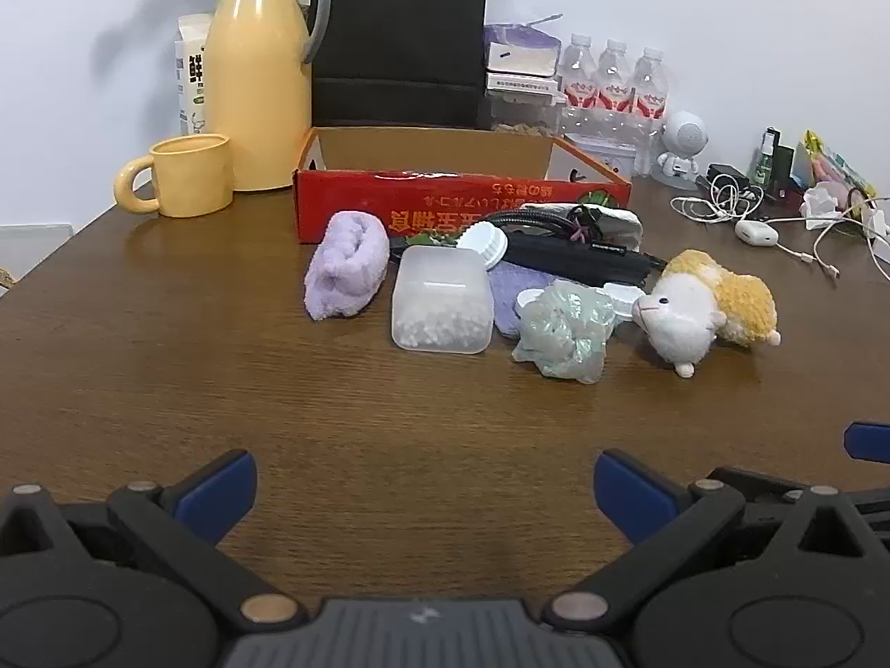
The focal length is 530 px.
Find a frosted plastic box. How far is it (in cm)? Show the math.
Pixel: (443, 295)
Edges: (392, 298), (492, 301)
Size in the image = √((492 - 392)² + (301 - 298)²) = 100 px
Actual size ≈ 6.5 cm
Distance from the camera = focal length × actual size / size in the image = 530 × 6.5 / 100 = 34.5 cm
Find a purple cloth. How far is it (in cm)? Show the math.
Pixel: (344, 276)
Edges: (314, 253), (380, 284)
Size in the image = √((380 - 314)² + (284 - 253)²) = 73 px
Actual size ≈ 5.2 cm
Distance from the camera = focal length × actual size / size in the image = 530 × 5.2 / 73 = 37.8 cm
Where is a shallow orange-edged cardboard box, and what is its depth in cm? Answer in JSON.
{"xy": [415, 177], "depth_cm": 46.9}
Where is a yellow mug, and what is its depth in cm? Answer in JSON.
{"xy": [190, 168], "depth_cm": 51.7}
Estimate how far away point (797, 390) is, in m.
0.332
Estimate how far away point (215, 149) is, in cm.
52.7
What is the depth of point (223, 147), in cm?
54.1
